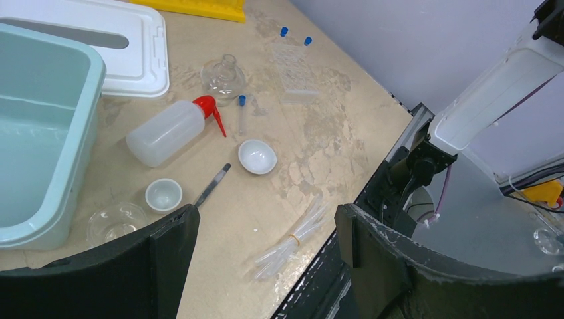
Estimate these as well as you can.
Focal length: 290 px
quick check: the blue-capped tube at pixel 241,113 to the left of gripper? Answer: Yes.
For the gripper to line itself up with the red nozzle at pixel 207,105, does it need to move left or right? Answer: left
